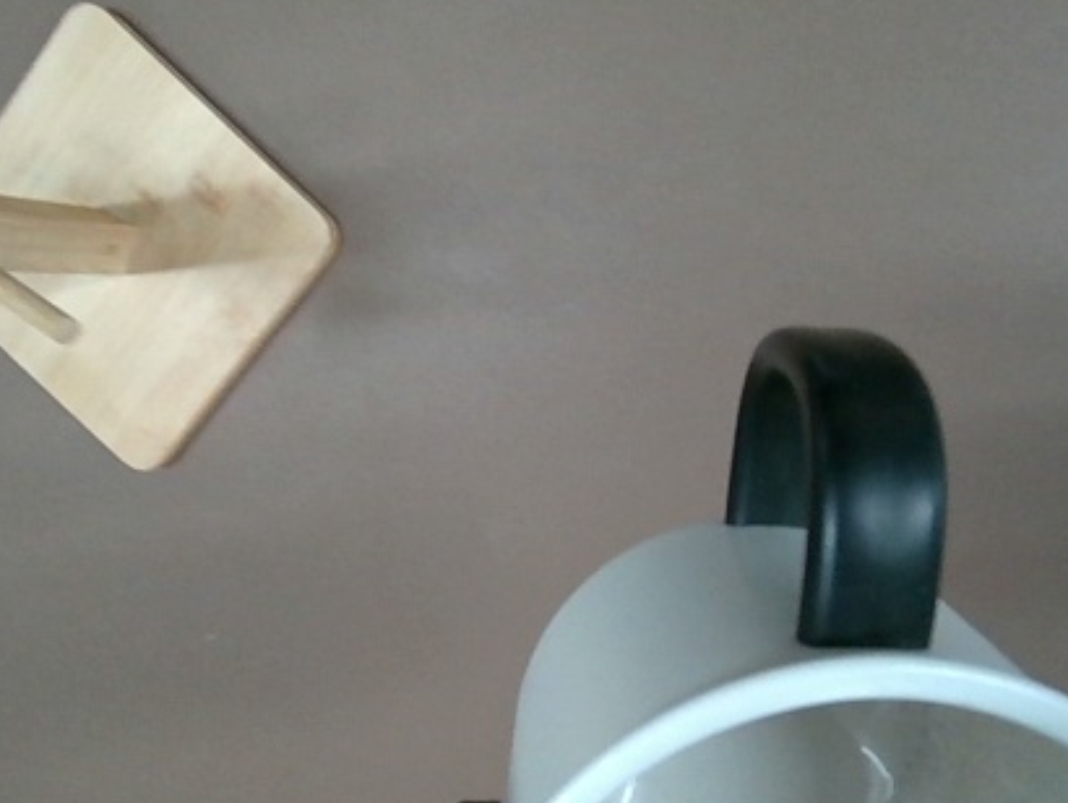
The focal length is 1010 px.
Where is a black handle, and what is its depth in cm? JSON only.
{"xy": [840, 462], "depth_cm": 11.9}
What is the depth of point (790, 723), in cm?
20.4
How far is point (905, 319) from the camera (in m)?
0.44
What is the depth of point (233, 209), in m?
0.47
